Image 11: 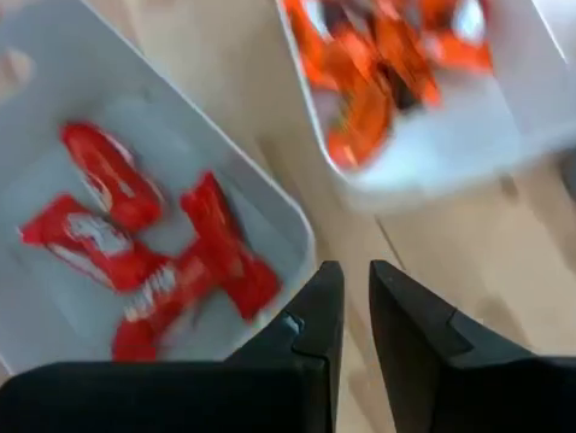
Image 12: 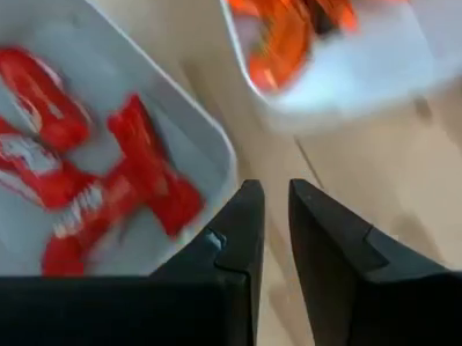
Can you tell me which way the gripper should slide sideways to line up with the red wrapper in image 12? left
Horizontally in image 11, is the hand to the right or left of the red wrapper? right
